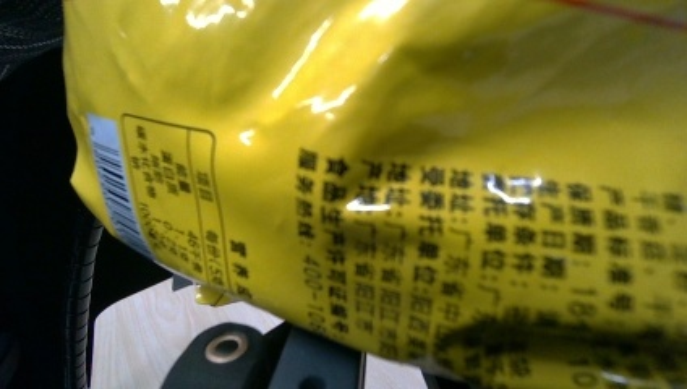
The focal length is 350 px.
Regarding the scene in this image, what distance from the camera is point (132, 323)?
1.081ft

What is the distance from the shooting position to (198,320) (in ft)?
1.027

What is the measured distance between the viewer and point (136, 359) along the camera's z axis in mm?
282

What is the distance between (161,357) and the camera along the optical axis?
27.7 centimetres

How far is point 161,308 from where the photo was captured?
0.342 meters

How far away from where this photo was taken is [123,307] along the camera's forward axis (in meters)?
0.358

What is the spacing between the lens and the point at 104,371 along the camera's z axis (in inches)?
10.84

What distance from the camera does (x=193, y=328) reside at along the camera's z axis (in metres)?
0.303

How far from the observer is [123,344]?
30.3cm
